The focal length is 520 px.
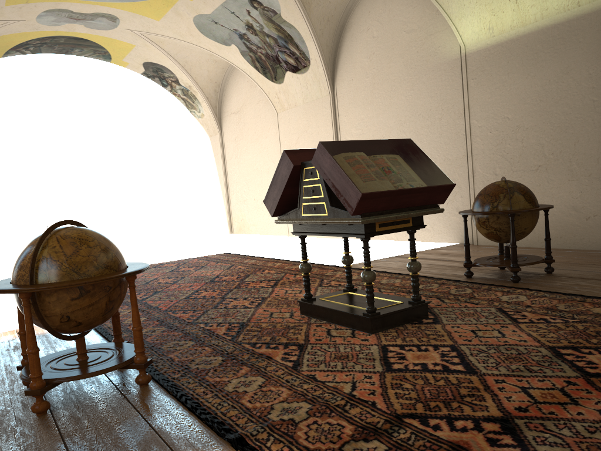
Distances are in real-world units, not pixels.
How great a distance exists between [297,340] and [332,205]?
55.3 inches

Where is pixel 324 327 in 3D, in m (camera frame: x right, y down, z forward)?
(0.26, 0.98, 5.60)

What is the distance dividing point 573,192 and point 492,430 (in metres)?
7.61

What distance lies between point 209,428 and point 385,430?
45.4 inches

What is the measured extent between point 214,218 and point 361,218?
18.8m

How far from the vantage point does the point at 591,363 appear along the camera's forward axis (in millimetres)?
3874

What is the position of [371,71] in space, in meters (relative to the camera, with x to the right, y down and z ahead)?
(1.84, -4.26, 13.52)

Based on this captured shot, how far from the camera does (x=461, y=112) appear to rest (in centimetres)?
1128

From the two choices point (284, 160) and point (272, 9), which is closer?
point (284, 160)

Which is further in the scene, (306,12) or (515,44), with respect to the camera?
(306,12)

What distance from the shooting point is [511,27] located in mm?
9930

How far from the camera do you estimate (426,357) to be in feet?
14.2

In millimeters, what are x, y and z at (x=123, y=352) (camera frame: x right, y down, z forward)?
(-1559, 1023, 4584)

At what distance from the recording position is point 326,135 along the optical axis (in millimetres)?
15373

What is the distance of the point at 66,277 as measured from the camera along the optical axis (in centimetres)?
400

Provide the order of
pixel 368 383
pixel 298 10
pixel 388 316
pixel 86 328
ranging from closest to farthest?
1. pixel 368 383
2. pixel 86 328
3. pixel 388 316
4. pixel 298 10

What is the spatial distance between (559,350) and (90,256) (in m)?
3.85

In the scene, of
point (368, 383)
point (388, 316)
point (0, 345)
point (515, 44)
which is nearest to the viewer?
point (368, 383)

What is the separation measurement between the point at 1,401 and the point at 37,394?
2.30ft

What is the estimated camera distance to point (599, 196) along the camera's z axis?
8949 millimetres

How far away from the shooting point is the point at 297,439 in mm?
3120

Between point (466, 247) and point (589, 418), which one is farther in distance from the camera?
point (466, 247)

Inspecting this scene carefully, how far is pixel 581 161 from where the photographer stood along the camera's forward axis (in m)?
9.14
